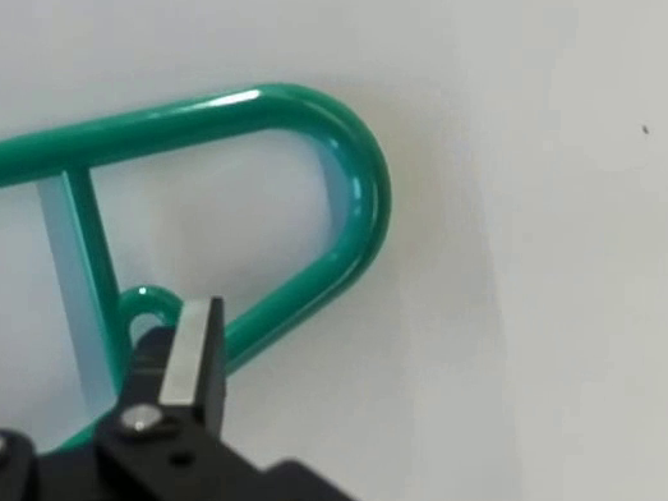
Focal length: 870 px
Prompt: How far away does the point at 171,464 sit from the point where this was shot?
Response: 105 mm.

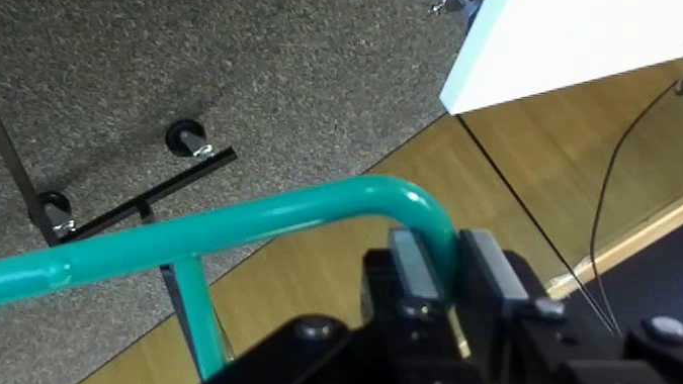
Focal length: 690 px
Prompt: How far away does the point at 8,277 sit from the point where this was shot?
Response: 155 mm.

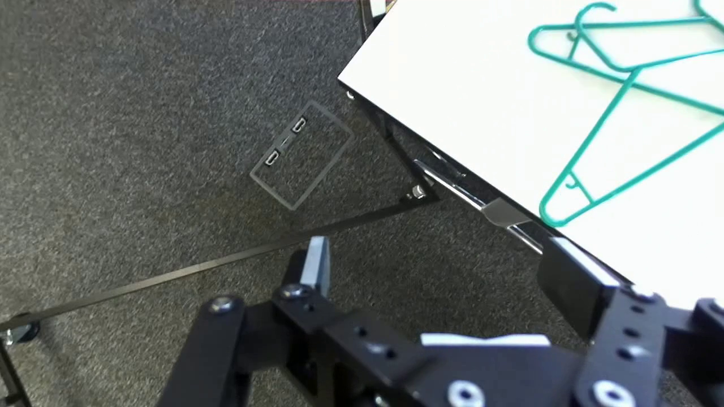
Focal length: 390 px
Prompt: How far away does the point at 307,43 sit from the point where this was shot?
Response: 1382 mm.

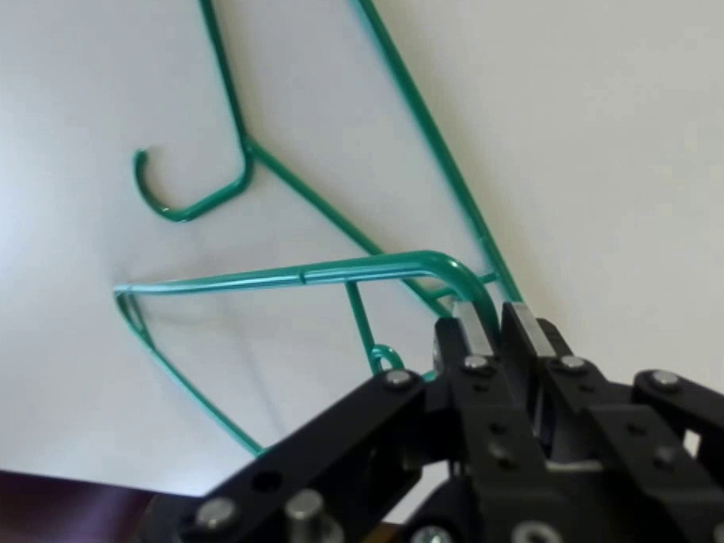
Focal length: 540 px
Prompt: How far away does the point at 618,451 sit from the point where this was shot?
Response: 88 mm.

